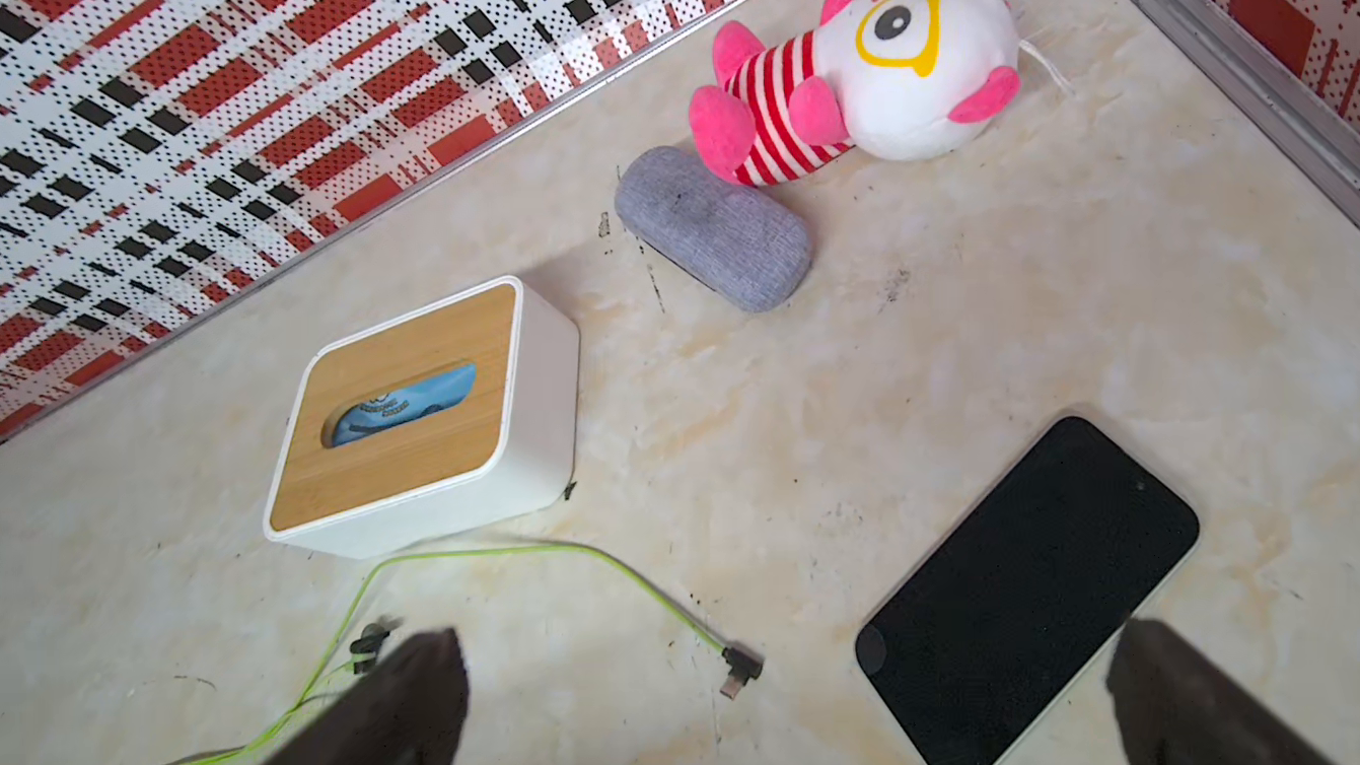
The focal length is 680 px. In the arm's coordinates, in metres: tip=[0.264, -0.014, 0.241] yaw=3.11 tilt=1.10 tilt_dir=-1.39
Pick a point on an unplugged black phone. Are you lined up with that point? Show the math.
Unplugged black phone: at (1019, 598)
Where the gripper would land if lowered straight down: (995, 755)
Gap right in the image ~ 0.019 m
Gap up in the image ~ 0.054 m
Image right, in the arm's axes = (cos(yaw), sin(yaw)) = (cos(3.11), sin(3.11)) = (-1.000, 0.032)
Image up, in the arm's axes = (-sin(yaw), cos(yaw)) = (-0.032, -1.000)
Move = gap right * image right + gap up * image up = 0.019 * (-1.000, 0.032) + 0.054 * (-0.032, -1.000) = (-0.021, -0.053) m
Target = tip + move = (0.264, -0.014) + (-0.021, -0.053) = (0.243, -0.067) m
Length of the move = sqrt((-0.021)**2 + (-0.053)**2) = 0.057 m
Lined up (within 0.02 m)? 0.057 >= 0.02, so no
